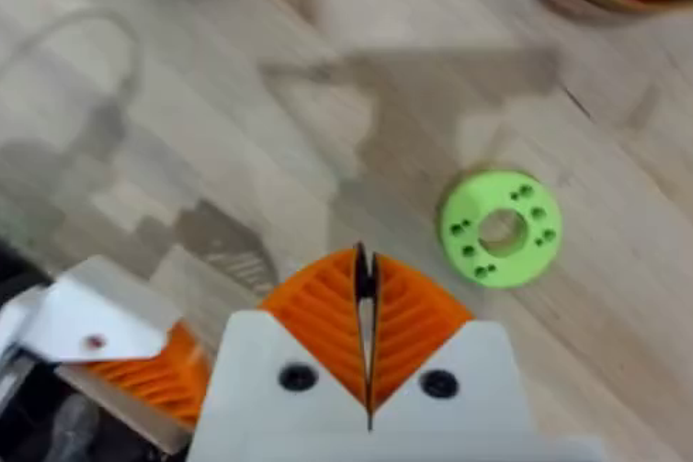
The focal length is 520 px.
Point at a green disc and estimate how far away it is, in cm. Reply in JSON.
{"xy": [498, 263], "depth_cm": 39.6}
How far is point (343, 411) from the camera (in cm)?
11.0
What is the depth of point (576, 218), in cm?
40.8
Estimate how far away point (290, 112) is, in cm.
38.2
